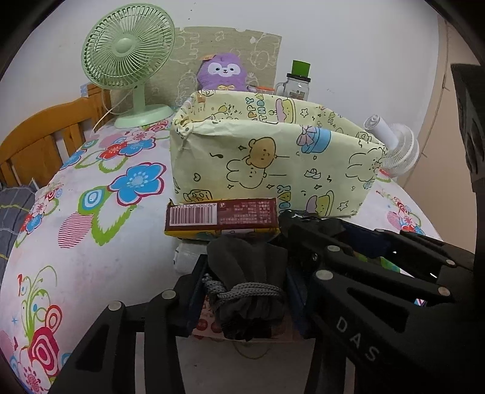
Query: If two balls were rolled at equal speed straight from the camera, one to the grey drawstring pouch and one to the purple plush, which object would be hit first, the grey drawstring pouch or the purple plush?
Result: the grey drawstring pouch
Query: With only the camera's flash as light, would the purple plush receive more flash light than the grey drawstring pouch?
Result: no
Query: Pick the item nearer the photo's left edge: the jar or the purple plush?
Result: the purple plush
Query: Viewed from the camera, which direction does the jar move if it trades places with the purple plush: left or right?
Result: left
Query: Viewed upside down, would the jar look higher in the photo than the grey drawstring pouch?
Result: no
